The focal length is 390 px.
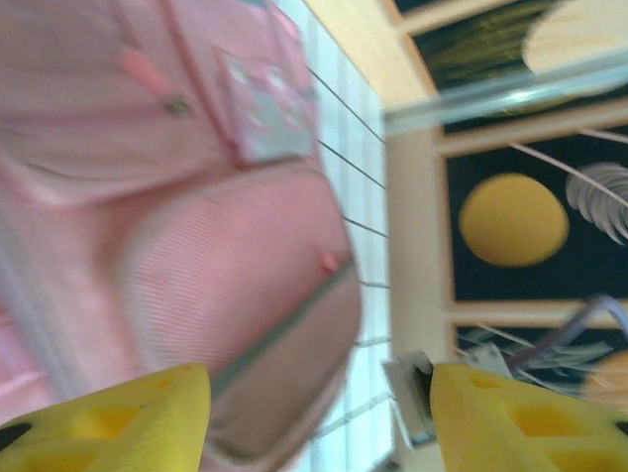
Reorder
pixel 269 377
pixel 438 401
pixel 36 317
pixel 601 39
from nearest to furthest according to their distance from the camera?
pixel 438 401 < pixel 36 317 < pixel 269 377 < pixel 601 39

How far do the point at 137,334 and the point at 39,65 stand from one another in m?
0.134

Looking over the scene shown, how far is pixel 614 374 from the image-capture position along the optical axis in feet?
2.056

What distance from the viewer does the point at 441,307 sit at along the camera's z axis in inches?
30.88

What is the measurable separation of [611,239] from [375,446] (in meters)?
0.542

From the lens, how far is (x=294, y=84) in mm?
361

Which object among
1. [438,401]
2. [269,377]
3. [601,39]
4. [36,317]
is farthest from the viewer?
[601,39]

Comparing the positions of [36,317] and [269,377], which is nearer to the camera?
[36,317]

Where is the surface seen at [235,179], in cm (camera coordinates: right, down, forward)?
(-5.1, -3.6, 25.3)

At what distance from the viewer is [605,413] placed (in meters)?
0.067

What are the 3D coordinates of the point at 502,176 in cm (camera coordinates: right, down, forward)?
(37.6, -11.9, 77.7)

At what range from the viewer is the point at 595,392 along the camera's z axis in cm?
63.5

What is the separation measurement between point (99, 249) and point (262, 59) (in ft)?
0.706

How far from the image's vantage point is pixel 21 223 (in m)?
0.159

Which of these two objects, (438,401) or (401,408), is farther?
(401,408)

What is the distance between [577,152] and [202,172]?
0.748m

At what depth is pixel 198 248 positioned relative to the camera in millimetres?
215

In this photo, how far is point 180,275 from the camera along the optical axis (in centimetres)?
20.4

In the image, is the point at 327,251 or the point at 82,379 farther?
the point at 327,251

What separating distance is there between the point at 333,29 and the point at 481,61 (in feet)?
0.957

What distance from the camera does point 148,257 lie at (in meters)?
0.193

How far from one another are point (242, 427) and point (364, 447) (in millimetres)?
487

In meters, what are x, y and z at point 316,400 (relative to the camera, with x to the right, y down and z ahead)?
(0.002, 0.111, 0.264)
